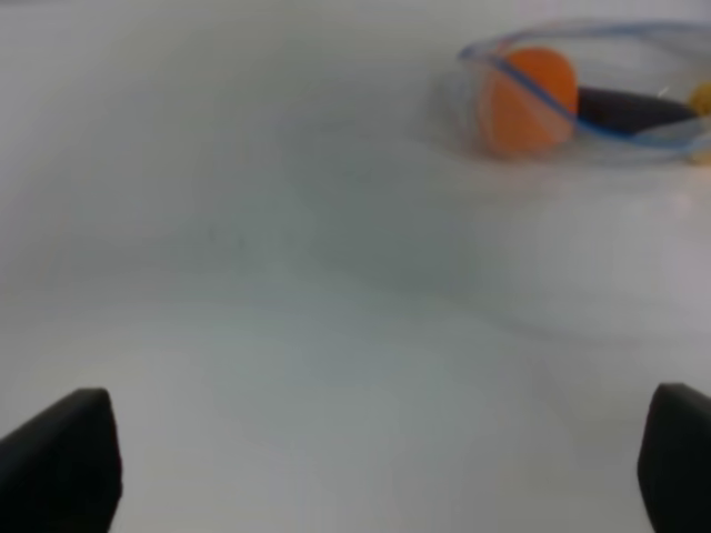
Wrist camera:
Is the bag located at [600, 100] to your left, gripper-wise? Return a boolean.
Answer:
False
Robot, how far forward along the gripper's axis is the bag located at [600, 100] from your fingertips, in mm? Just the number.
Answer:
407
